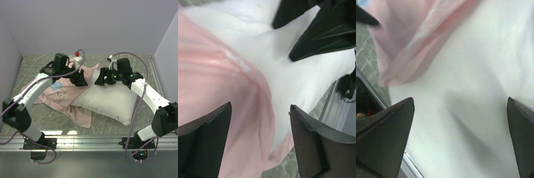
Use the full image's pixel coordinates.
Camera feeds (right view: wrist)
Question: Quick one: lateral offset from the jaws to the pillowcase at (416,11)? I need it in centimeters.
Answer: 5.0 left

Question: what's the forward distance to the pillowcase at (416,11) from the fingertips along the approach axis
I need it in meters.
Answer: 0.102

